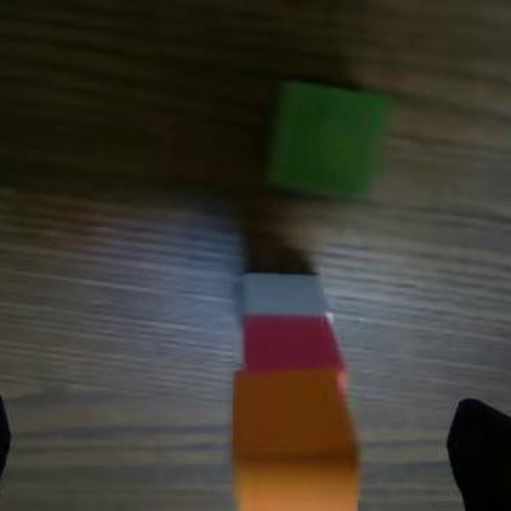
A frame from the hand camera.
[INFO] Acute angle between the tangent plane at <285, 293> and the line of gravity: 1 degree
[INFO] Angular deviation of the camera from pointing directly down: 22 degrees
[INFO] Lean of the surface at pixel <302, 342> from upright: 2 degrees
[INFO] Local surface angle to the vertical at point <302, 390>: 5 degrees
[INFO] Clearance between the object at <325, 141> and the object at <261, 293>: 3.4 cm
